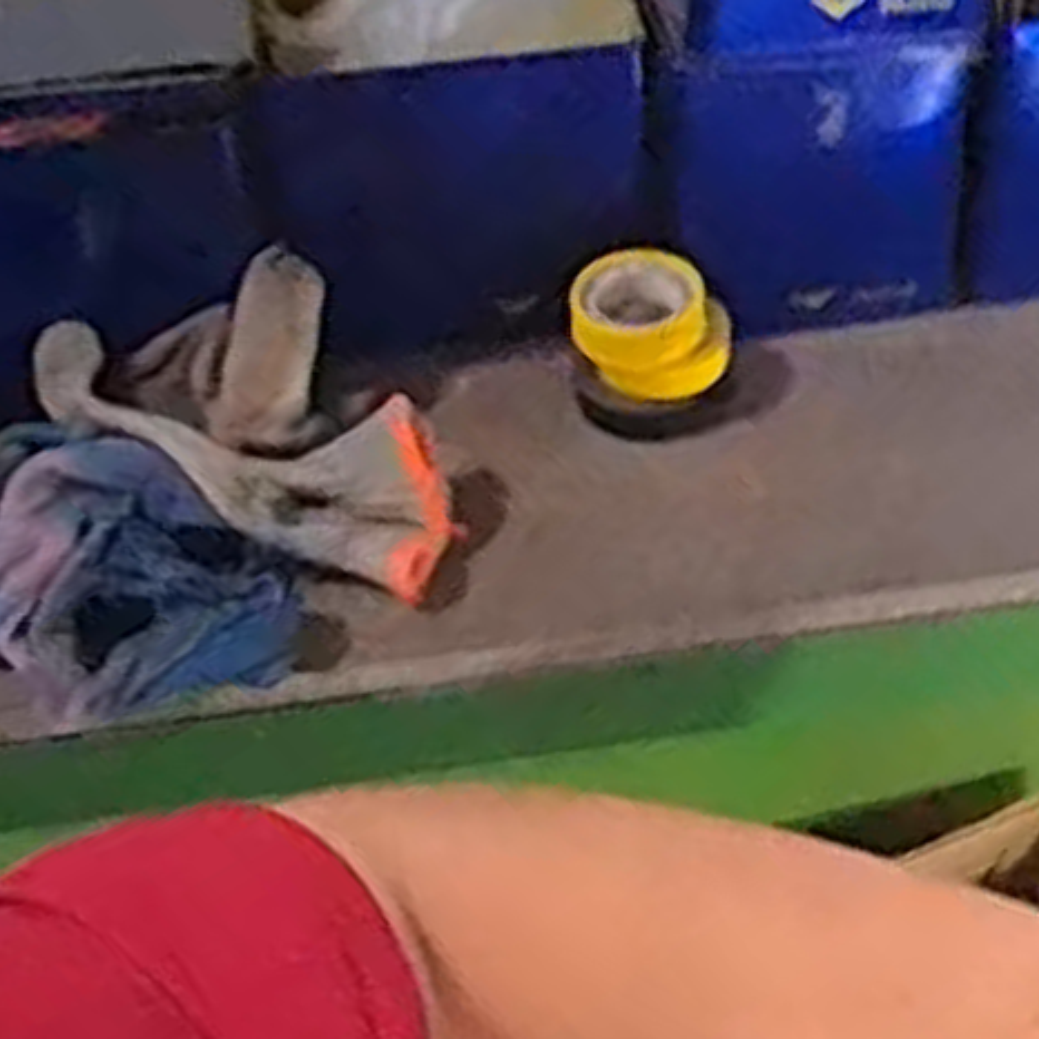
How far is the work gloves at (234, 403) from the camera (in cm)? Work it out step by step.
Edges: (41, 331), (437, 569)
Real span ≈ 17.6 cm
Apparent span = √((437 - 41)² + (569 - 331)²) = 462 px
Focal length ≈ 1750 px
Distance from the camera = focal length × real span / apparent span = 1750 × 17.6 / 462 = 66.7 cm
